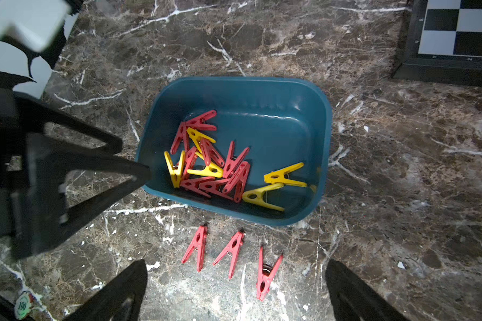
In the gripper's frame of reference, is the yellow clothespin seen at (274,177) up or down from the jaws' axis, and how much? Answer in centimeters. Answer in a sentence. The gripper's vertical error to the yellow clothespin seen at (274,177), expressed in its own frame, is 3.9 centimetres down.
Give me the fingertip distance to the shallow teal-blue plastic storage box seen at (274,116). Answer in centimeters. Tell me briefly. Around 23.0 centimetres to the shallow teal-blue plastic storage box.
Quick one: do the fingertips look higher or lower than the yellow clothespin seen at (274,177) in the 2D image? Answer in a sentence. The fingertips are lower in the 2D image.
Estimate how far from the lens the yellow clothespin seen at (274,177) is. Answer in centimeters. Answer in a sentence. The camera is 25.1 centimetres from the yellow clothespin seen at (274,177).
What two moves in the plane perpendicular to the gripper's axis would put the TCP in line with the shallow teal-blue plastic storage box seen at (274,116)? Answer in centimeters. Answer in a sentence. The alignment correction needed for the shallow teal-blue plastic storage box seen at (274,116) in gripper coordinates is 5.9 centimetres right and 2.5 centimetres up.
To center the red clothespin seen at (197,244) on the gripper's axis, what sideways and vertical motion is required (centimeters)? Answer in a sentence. Aligning the claw with the red clothespin seen at (197,244) in the end effector's frame takes 5.4 centimetres left and 12.1 centimetres down.
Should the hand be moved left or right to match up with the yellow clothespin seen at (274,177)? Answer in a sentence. I'd say right.
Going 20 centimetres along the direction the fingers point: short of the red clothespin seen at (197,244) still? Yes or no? no
